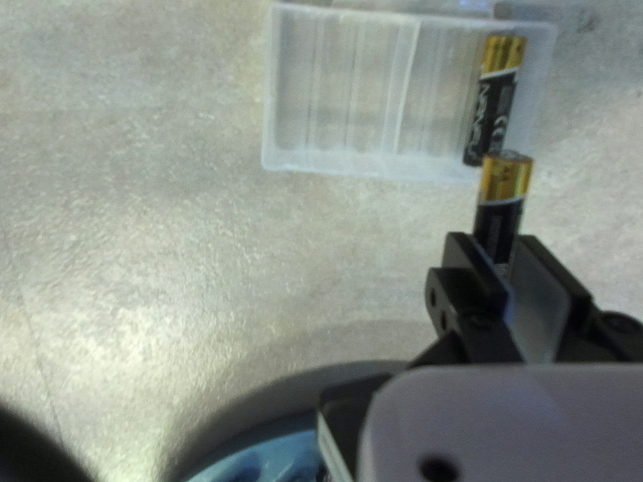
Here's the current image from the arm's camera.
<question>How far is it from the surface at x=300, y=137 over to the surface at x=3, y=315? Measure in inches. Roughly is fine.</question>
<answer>6 in</answer>
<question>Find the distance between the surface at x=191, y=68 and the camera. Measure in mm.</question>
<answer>181 mm</answer>
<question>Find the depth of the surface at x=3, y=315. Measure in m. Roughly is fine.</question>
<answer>0.21 m</answer>
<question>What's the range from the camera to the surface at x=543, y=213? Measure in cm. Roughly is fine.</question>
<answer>22 cm</answer>
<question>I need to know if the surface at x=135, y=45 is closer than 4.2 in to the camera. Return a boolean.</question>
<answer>False</answer>
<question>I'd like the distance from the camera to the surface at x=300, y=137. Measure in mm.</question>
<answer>195 mm</answer>
